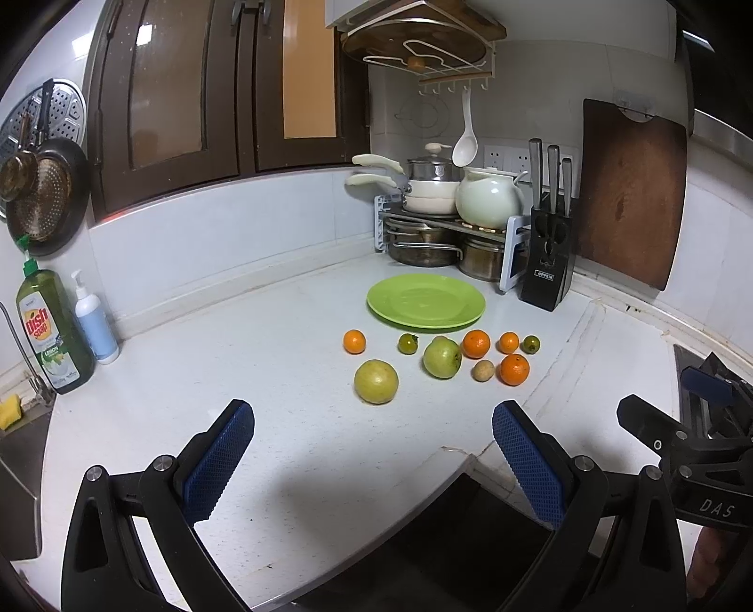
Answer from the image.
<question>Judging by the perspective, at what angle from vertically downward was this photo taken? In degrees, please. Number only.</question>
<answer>62</answer>
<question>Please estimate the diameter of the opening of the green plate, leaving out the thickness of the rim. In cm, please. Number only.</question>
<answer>19</answer>
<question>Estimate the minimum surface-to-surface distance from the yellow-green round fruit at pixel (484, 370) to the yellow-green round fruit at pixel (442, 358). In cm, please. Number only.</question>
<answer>2</answer>
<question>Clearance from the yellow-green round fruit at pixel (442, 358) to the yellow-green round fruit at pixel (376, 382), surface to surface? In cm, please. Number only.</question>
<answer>5</answer>
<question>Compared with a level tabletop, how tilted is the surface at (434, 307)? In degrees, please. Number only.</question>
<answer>1</answer>
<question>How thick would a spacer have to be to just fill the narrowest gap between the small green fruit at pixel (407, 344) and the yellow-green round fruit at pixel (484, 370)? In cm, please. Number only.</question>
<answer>8</answer>
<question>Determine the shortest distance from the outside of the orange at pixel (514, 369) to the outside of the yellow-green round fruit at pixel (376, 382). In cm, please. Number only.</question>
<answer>14</answer>
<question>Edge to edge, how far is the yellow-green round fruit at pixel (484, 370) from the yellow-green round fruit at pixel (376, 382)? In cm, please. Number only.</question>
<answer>11</answer>
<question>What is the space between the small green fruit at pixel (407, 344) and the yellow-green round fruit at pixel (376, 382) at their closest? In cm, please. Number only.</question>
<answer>8</answer>
